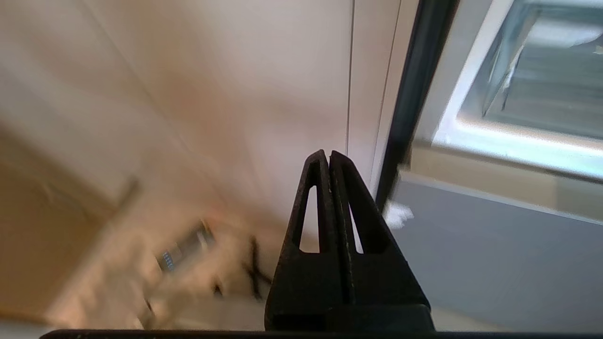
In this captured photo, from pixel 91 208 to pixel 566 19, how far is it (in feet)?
4.957

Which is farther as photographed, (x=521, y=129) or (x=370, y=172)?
(x=370, y=172)

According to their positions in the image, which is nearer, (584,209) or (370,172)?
(584,209)

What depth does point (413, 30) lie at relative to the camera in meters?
0.336

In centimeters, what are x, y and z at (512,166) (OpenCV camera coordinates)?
(30.5, -0.7, 43.3)

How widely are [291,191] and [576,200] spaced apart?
60.6 cm

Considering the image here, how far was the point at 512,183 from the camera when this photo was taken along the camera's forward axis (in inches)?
16.67

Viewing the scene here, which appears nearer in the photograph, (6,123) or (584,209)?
(584,209)

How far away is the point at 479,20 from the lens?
0.282m

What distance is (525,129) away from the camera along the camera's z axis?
39.4cm

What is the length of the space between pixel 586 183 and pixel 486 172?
13.4 cm

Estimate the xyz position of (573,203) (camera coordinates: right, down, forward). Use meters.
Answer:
(0.375, 0.044, 0.412)

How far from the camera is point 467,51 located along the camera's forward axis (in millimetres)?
313

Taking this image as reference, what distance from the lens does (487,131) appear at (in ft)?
1.326

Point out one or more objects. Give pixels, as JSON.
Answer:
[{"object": "silver-blue fridge drawer", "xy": [494, 263]}]

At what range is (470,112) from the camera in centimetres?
39.3

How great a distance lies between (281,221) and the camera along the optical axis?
3.642 feet

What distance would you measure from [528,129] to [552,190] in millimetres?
101
